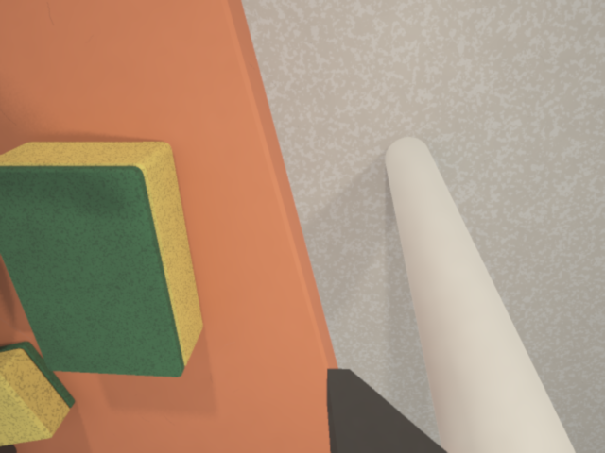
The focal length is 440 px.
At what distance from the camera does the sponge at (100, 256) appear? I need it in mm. Approximately 197 millimetres
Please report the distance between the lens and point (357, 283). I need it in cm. Approximately 107 centimetres
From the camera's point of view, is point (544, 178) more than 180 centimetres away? No
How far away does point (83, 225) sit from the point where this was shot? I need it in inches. Approximately 7 inches
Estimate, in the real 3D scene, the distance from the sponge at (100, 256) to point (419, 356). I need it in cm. Approximately 109 centimetres
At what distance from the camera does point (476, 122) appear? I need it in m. Approximately 0.86 metres
